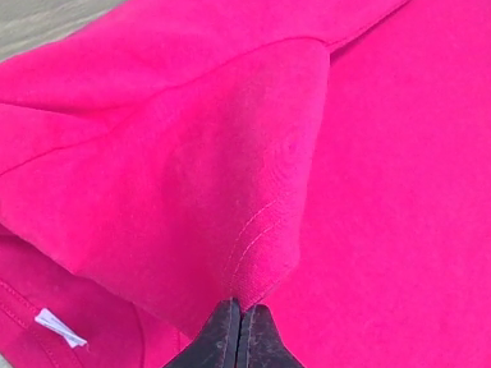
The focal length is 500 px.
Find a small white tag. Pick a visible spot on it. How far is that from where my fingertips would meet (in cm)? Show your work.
Where the fingertips would meet: at (244, 311), depth ≈ 14.9 cm
Small white tag: at (46, 318), depth ≈ 24.4 cm
Ahead = object depth − fingertip depth = 24.4 − 14.9 = 9.5 cm
Right of the fingertips ≈ -10.1 cm
Down from the fingertips ≈ 1.4 cm
Straight-line distance = √(ahead² + right² + down²) = √(9.5² + (-10.1)² + 1.4²) = 13.9 cm
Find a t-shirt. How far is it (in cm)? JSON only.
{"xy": [390, 143], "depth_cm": 35.2}
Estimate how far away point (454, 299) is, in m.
0.355
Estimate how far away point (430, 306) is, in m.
0.346
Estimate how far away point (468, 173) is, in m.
0.376
